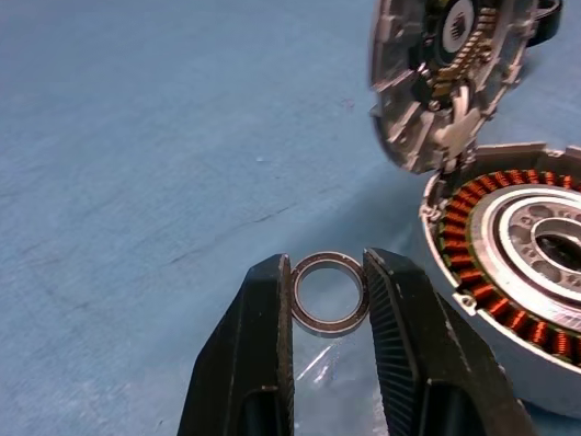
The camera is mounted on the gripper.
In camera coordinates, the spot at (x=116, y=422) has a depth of 0.124 m.
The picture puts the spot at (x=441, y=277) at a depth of 0.121 m.
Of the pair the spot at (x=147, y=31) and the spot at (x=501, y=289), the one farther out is the spot at (x=147, y=31).
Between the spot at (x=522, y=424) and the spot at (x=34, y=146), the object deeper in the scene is the spot at (x=34, y=146).
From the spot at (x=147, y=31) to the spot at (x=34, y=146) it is 0.117 m.
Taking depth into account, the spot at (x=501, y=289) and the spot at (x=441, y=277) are 0.018 m apart.
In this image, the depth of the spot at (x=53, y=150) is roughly 0.196 m.
